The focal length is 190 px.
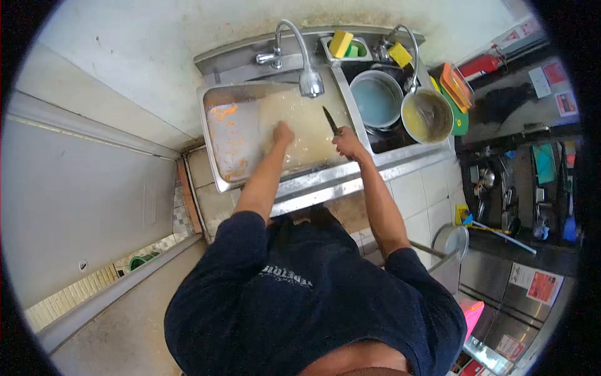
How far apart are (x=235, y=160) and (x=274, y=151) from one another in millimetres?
180

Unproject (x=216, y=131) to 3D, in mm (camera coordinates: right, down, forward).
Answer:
(-248, -186, 568)

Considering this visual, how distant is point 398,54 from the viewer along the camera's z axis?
0.60 metres

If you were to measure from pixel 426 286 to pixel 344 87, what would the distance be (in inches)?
26.49

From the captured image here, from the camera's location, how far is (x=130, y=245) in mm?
903

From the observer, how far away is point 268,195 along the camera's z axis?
0.42m

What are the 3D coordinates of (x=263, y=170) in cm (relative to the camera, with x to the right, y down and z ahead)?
(-6.8, -4.3, 43.4)

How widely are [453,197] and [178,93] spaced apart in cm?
240.8

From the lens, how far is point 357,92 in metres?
0.91

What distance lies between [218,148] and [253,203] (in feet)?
0.94

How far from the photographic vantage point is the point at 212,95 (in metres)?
0.51

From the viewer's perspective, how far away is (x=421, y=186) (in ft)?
4.95

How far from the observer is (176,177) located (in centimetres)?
129.9

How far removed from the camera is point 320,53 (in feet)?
1.99

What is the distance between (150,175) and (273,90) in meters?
0.93

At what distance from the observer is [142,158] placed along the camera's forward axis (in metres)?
0.89

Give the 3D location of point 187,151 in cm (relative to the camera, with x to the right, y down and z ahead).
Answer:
(-77.0, -27.4, 123.1)

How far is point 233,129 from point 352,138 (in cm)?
38.4
